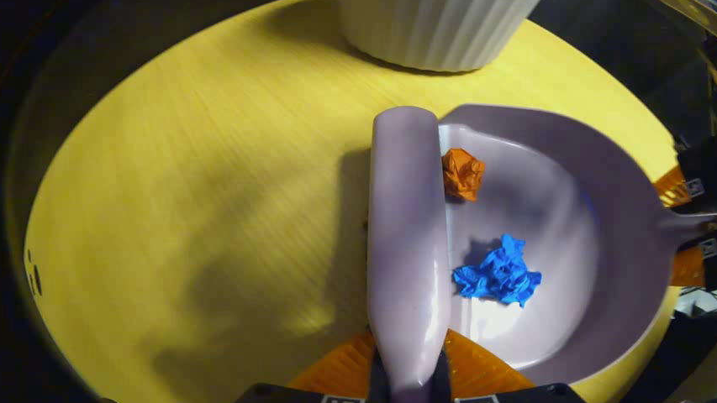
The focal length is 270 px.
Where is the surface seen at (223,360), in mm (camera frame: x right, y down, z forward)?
(-102, 122, 140)

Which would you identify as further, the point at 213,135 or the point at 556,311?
the point at 213,135

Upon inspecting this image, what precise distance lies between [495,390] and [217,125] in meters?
0.265

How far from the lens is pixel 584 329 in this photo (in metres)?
0.125

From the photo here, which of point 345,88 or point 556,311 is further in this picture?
point 345,88

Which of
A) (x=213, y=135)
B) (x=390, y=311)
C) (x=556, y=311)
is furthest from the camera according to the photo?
(x=213, y=135)

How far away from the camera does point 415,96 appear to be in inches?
8.36

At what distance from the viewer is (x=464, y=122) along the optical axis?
0.604 feet

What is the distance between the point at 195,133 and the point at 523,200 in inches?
10.77

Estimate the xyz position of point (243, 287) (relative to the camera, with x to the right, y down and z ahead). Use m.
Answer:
(-0.078, 0.062, 0.158)

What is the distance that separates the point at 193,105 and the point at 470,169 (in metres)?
0.252

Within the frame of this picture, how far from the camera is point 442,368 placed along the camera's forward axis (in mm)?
90

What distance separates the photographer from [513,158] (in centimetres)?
18.1

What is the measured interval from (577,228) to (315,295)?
0.666 ft

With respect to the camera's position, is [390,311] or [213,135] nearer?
[390,311]

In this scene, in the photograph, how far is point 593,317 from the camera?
126 mm

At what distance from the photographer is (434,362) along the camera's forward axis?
91 mm

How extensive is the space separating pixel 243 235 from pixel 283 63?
19.0 cm

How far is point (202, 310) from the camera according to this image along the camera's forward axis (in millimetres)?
153

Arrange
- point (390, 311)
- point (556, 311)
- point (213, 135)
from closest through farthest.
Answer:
point (390, 311), point (556, 311), point (213, 135)

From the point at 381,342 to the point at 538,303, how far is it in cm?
12.6

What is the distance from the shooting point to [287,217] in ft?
0.566

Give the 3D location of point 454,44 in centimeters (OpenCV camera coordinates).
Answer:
(7.4, -15.3, 18.0)
